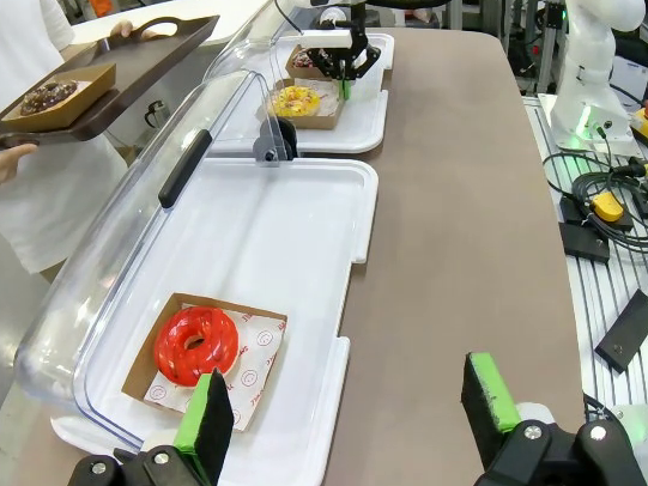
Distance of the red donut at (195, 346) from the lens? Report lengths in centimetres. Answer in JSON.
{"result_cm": 42.7}
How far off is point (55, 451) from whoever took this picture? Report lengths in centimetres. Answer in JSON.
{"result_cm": 38.0}
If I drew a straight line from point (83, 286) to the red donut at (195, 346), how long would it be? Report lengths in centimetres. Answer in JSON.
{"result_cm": 15.7}
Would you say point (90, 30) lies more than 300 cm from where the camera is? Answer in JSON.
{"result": false}
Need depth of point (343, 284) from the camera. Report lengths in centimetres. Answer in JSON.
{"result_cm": 47.9}
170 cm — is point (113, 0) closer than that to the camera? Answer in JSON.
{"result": false}
